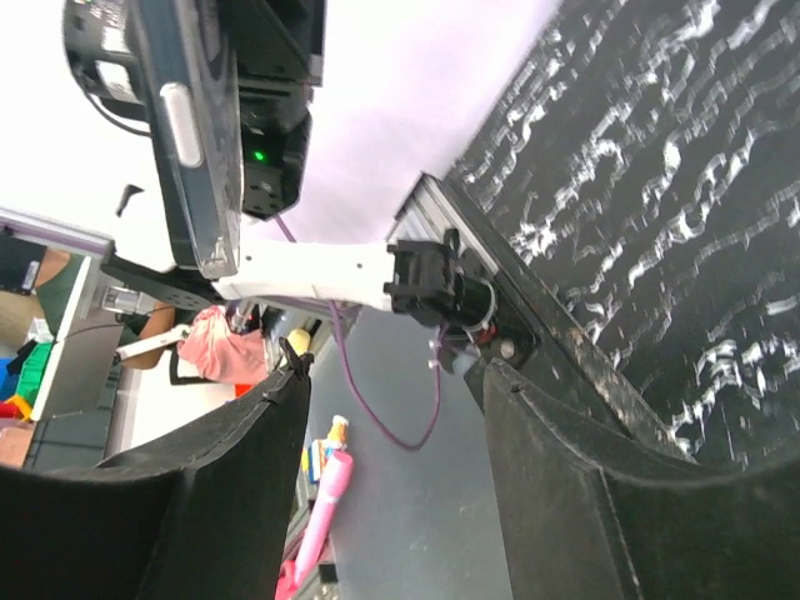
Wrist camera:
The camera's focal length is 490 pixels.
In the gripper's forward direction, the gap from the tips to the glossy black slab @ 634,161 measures 347 mm.
